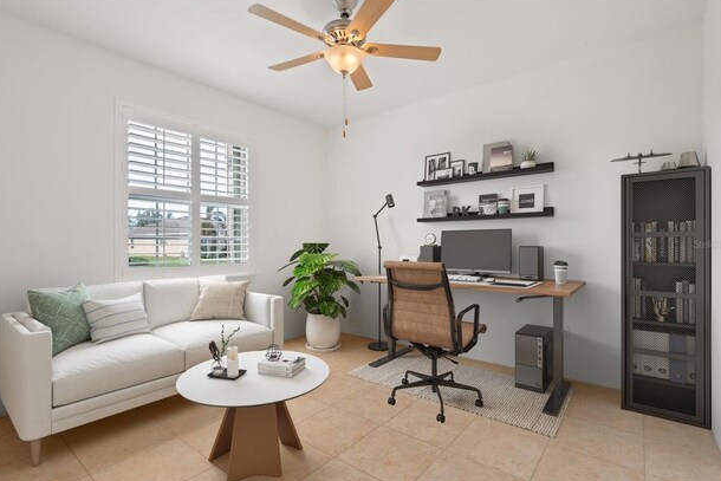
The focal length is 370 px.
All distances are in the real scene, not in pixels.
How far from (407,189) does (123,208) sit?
2.88 meters

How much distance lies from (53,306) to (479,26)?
3.60 metres

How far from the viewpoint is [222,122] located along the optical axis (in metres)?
3.99

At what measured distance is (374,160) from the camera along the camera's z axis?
4682 millimetres

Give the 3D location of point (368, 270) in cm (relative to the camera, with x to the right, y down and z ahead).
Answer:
(10, 38, 473)

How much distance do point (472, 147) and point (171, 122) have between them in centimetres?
303

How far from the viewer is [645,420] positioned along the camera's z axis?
8.19 ft

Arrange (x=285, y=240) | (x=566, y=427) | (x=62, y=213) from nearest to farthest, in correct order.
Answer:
(x=566, y=427)
(x=62, y=213)
(x=285, y=240)

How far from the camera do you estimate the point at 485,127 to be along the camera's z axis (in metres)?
3.79

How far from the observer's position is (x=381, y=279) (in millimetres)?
3647

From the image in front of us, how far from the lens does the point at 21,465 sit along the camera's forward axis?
2.00m

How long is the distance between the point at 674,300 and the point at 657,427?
87 centimetres

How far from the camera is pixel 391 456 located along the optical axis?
2.09m

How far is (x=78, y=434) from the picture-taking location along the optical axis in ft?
7.64

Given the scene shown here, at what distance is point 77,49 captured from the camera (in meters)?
2.98

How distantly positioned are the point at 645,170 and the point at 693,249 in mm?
779

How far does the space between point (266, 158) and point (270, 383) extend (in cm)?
312

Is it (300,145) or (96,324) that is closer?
(96,324)

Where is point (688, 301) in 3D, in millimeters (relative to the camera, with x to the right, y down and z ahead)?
(2253, 423, 2523)

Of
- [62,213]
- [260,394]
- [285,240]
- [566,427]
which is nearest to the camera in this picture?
[260,394]

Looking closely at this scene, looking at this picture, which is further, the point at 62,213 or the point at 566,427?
the point at 62,213

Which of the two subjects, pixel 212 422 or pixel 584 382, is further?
pixel 584 382

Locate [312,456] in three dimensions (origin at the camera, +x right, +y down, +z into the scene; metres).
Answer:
(-0.27, 1.23, 2.08)
